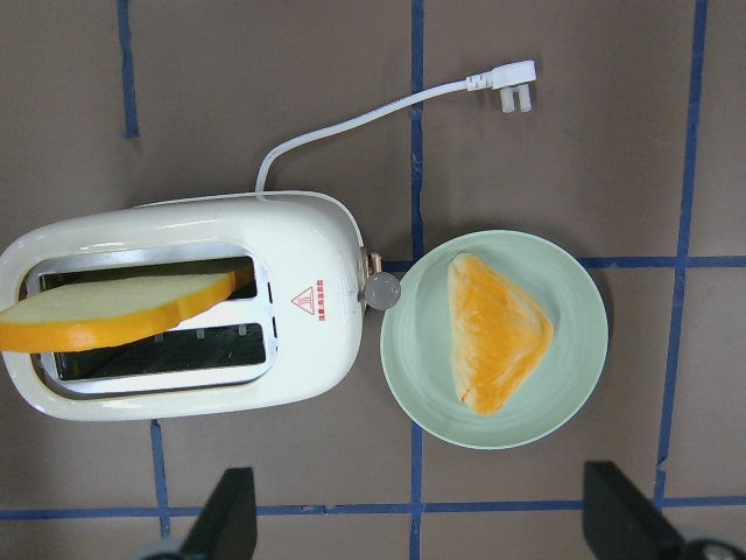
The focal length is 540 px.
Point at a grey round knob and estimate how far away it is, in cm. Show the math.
Pixel: (381, 292)
Opposite edges: (382, 272), (382, 309)
Size in the image = 309 - 272 = 37 px
True size ~ 2.4 cm
Depth = focal length * true size / size in the image = 540 * 2.4 / 37 = 35.0 cm
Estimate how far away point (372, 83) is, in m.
0.451
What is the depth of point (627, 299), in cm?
48.6
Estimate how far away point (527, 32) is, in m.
0.446
